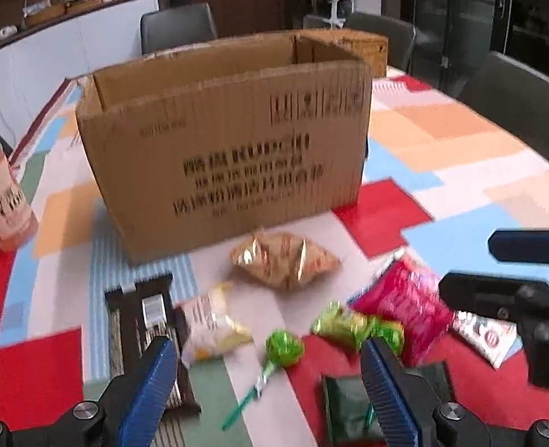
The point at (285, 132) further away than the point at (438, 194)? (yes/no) No
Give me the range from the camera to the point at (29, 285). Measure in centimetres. Roughly 29.2 cm from the viewpoint.
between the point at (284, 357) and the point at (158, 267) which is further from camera The point at (158, 267), it's more distant.
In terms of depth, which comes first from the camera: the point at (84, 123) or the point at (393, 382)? The point at (393, 382) is the nearer one.
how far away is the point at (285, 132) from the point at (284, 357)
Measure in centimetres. They're about 16.8 cm apart.
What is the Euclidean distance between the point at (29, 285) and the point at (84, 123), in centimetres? About 20.0 cm apart.
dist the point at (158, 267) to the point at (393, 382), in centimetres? It comes to 25.6 cm.
